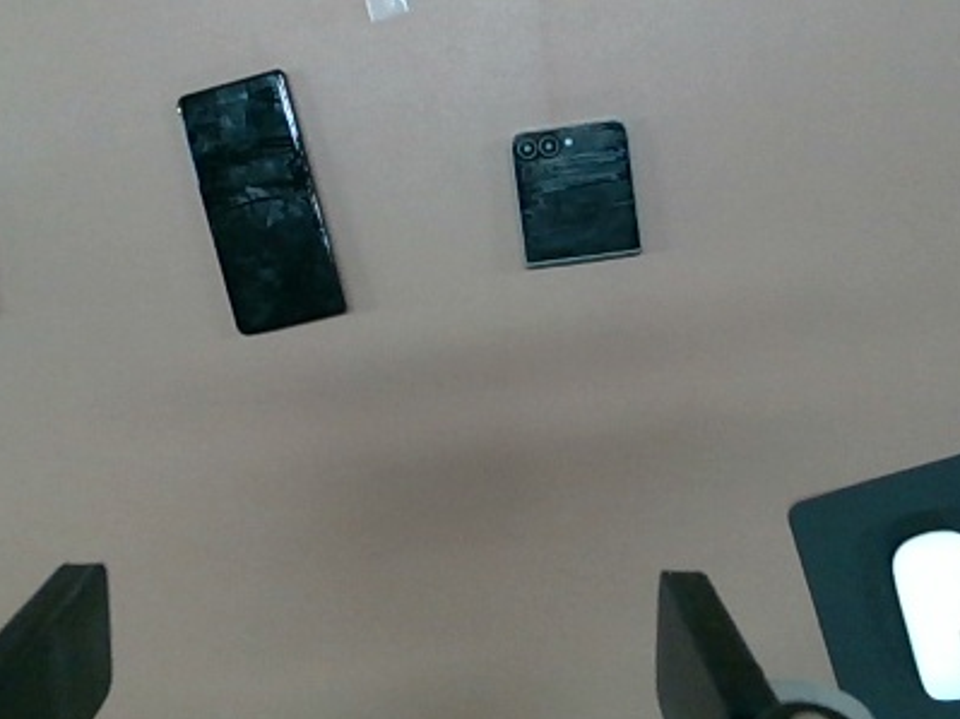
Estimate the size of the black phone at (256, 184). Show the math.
Real size ~ 15.6 cm
Endpoints: (230, 81), (293, 323)
Size in the image = sqrt((293 - 230)**2 + (323 - 81)**2) = 250 px
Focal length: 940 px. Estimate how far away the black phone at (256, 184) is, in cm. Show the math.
Distance = focal length * real size / size in the image = 940 * 15.6 / 250 = 58.7 cm
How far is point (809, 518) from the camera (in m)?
0.59
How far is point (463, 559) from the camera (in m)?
0.61
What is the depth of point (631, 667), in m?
0.61
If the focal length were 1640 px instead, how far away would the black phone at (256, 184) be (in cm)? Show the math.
Distance = focal length * real size / size in the image = 1640 * 15.6 / 250 = 102.3 cm
